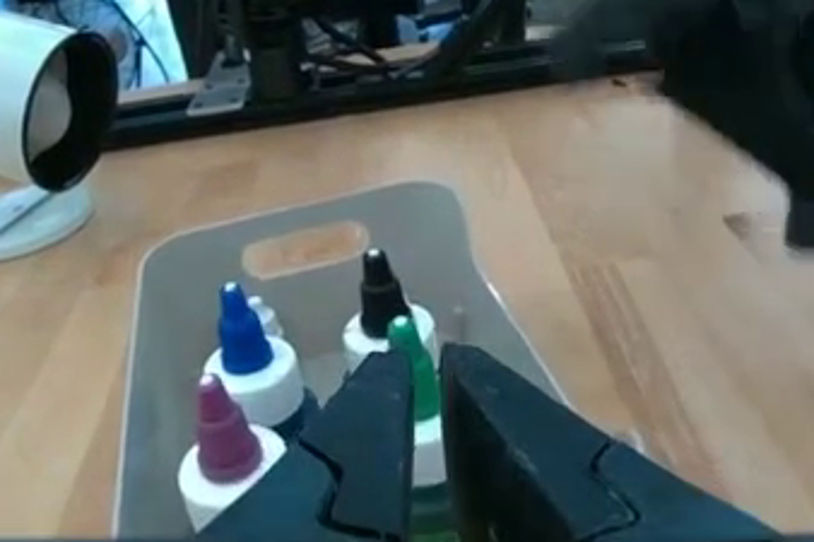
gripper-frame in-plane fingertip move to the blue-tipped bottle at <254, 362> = 1.5 inches left; 2.4 inches down
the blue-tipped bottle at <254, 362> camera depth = 9.1 inches
